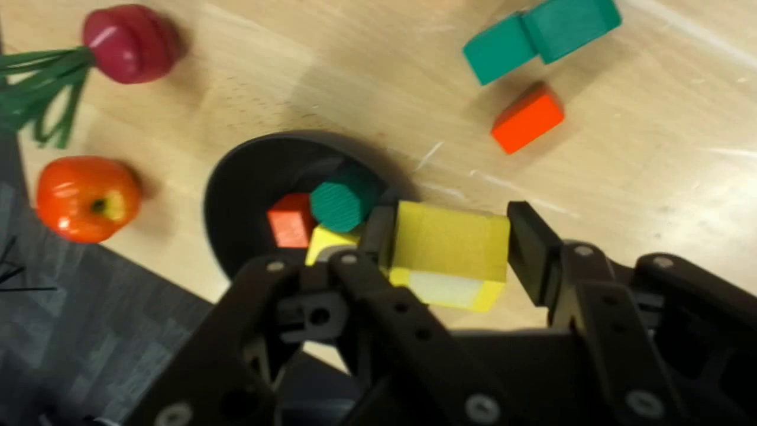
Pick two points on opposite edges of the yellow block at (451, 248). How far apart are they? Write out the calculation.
True size ≈ 3.5 cm
Edges: (443, 304), (457, 211)
Size in pixels = √((457 - 443)² + (304 - 211)²) = 94 px
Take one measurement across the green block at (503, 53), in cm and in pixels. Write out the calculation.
True size ≈ 2.4 cm
Edges: (489, 27), (512, 69)
Size in pixels = √((512 - 489)² + (69 - 27)²) = 48 px
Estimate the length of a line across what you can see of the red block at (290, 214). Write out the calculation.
True size ≈ 4.1 cm
Edges: (286, 196), (298, 248)
Size in pixels = √((298 - 286)² + (248 - 196)²) = 53 px
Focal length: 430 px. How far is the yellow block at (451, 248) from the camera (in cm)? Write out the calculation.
Depth = focal length × true size / size in pixels = 430 × 3.5 / 94 = 16.0 cm
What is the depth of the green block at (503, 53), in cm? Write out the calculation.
Depth = focal length × true size / size in pixels = 430 × 2.4 / 48 = 21.5 cm
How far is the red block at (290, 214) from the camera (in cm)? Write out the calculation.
Depth = focal length × true size / size in pixels = 430 × 4.1 / 53 = 33.3 cm
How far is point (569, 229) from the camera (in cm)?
29.7
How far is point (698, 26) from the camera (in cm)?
22.3
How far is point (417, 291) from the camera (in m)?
0.159
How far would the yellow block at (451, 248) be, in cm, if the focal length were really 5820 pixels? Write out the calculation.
Depth = focal length × true size / size in pixels = 5820 × 3.5 / 94 = 216.7 cm
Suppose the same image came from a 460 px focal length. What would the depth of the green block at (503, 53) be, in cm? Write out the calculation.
Depth = focal length × true size / size in pixels = 460 × 2.4 / 48 = 23.0 cm
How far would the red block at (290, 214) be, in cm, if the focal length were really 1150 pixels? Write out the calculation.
Depth = focal length × true size / size in pixels = 1150 × 4.1 / 53 = 89.0 cm
